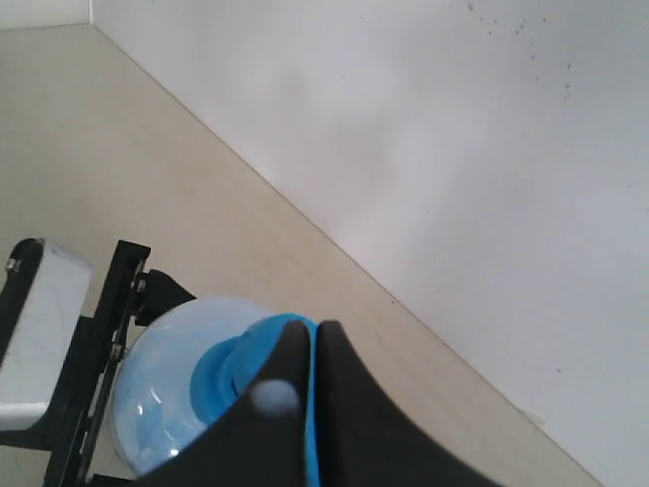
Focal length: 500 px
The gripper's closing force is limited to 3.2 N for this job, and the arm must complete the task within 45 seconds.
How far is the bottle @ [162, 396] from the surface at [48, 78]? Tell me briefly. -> Straight line: 23.5 inches.
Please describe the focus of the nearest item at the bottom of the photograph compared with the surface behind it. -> The nearest item at the bottom is noticeably blurred, whereas the surface behind it is comparatively clear.
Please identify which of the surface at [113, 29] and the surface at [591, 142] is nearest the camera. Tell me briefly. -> Closer: the surface at [591, 142]
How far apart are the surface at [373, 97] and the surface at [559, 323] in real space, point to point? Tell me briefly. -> Roughly 9.5 inches in a straight line.
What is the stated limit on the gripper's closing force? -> The gripper's closing force is limited to 3.2 N.
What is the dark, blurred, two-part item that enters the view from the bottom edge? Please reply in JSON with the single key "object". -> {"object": "gripper fingers"}
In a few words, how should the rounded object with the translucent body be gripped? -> Gently, without crushing it
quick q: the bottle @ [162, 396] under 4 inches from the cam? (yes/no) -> no
